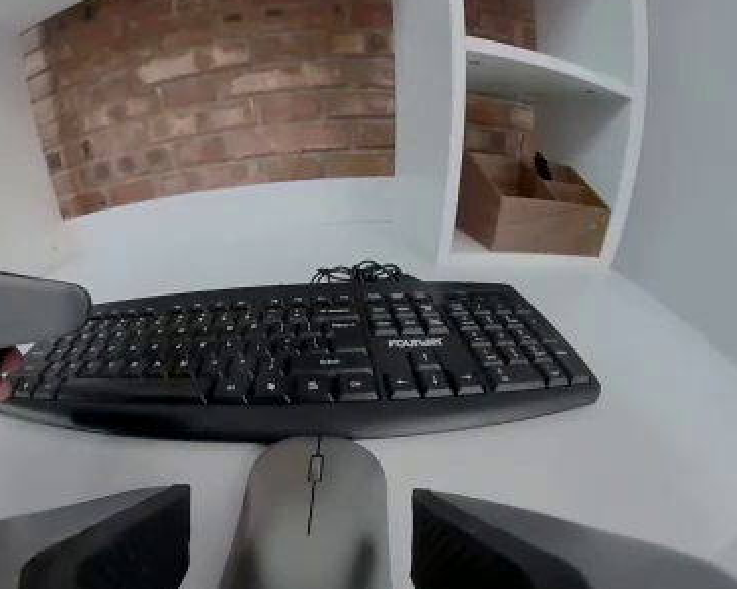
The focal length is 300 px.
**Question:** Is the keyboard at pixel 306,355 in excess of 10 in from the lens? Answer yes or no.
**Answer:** No.

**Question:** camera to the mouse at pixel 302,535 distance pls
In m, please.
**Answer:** Roughly 0.083 m.

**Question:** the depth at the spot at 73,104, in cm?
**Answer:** 41.6 cm, roughly.

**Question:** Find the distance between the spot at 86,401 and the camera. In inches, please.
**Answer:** It's about 5.1 in away.

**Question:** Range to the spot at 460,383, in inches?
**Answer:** 6.9 in or so.

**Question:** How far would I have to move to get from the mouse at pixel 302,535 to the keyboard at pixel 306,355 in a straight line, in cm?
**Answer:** Roughly 11.3 cm in a straight line.

